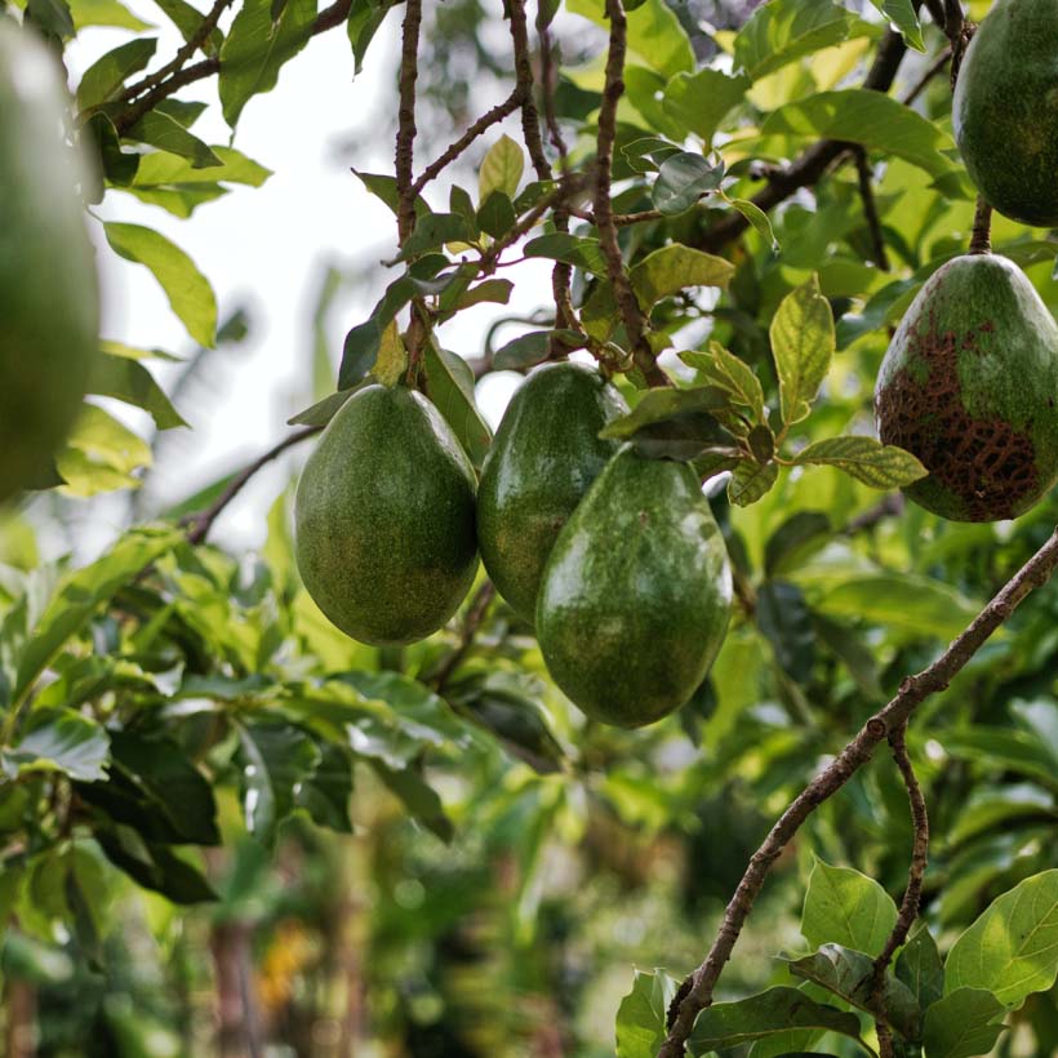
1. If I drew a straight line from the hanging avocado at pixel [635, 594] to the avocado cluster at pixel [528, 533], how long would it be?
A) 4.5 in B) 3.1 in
B
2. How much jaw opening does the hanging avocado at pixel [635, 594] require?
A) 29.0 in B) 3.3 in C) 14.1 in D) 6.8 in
B
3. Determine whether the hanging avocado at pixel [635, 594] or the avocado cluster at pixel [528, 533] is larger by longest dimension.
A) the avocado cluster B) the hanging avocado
A
